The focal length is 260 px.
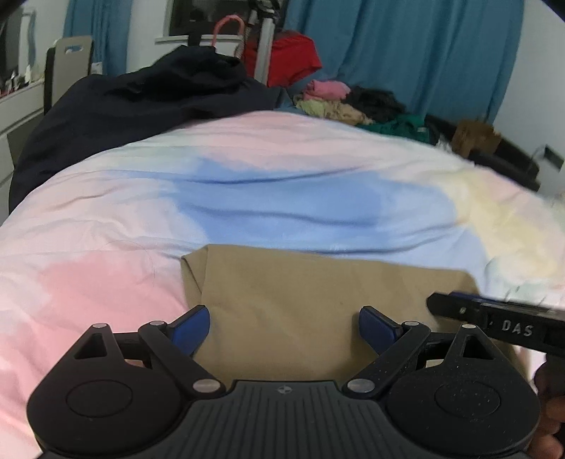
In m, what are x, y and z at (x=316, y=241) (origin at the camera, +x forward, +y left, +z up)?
(0.238, -0.028, 0.004)

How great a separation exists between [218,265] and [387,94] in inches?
60.60

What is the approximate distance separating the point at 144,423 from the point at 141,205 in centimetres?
21.9

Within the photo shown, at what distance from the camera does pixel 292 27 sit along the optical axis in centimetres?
101.8

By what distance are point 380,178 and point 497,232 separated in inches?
10.15

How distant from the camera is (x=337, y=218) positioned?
26.7 centimetres

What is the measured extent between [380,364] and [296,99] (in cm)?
139.3

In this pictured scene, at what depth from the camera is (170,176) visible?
0.898 feet

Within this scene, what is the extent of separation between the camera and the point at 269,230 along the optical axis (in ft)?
0.763

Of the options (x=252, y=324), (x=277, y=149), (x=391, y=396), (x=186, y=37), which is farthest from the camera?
(x=186, y=37)

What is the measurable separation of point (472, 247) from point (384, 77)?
142.3 cm

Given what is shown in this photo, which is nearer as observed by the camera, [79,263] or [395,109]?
[79,263]

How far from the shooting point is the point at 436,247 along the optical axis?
283 millimetres

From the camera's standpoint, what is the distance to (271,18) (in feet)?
2.302

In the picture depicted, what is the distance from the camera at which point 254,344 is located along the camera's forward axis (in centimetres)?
14.1

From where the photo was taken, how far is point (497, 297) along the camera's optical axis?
0.245 m

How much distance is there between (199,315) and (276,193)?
18.0 centimetres

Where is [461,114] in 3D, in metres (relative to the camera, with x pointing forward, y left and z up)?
(1.423, -1.268, 0.951)

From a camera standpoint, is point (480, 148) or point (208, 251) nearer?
point (208, 251)

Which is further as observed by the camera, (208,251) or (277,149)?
(277,149)

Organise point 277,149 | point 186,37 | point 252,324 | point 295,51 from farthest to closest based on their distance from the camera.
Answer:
point 186,37 → point 295,51 → point 277,149 → point 252,324

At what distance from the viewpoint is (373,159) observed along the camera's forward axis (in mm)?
426

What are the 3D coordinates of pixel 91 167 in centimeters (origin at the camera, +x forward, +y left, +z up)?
(26.1, 25.1, 10.2)
